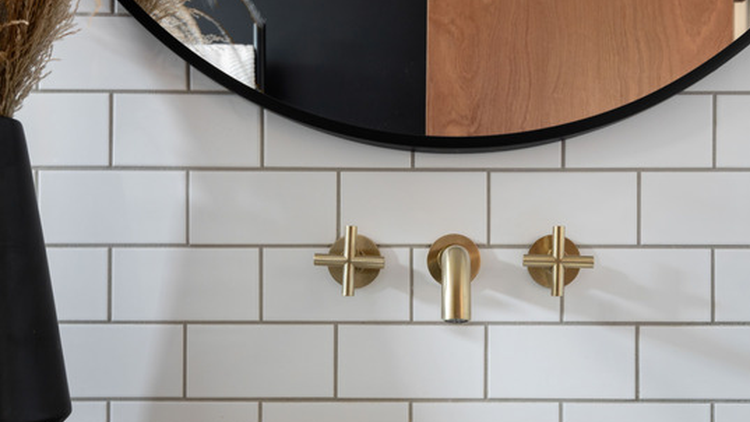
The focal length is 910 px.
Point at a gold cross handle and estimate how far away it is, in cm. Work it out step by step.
Pixel: (352, 262)
Endpoints: (335, 281), (370, 241)
Size in pixels = sqrt((370 - 335)^2 + (281 - 241)^2) = 53 px
Real size ≈ 5.3 cm
Distance = focal length * real size / size in pixels = 910 * 5.3 / 53 = 91.0 cm
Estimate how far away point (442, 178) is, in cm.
94.5
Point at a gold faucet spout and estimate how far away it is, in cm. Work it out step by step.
Pixel: (454, 274)
Endpoints: (453, 234), (456, 322)
Size in pixels = sqrt((456 - 453)^2 + (322 - 234)^2) = 88 px
Real size ≈ 8.1 cm
Distance = focal length * real size / size in pixels = 910 * 8.1 / 88 = 83.8 cm
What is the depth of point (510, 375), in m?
0.94
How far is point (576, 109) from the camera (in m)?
0.92
